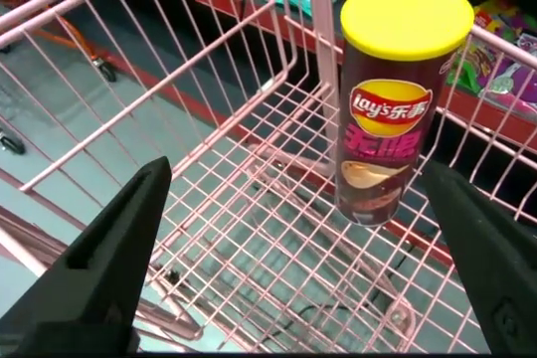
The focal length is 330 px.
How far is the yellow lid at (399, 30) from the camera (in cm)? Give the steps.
True span ~ 6.5 cm
Edges: (343, 30), (469, 30)
Span in the image = 469 - 343 = 126 px
Distance = focal length * true span / span in the image = 330 * 6.5 / 126 = 17.0 cm
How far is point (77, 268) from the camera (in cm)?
8.2
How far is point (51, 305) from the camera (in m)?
0.068
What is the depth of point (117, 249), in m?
0.085
